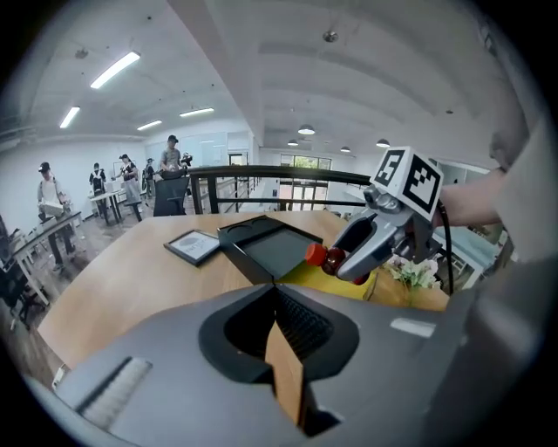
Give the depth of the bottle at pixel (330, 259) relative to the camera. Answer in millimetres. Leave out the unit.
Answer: 177
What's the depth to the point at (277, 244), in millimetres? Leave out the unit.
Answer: 370
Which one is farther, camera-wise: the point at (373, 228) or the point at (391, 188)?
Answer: point at (373, 228)
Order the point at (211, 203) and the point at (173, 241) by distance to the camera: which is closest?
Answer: point at (173, 241)
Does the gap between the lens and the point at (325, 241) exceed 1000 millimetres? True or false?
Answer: false
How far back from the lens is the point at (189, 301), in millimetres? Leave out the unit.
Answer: 238
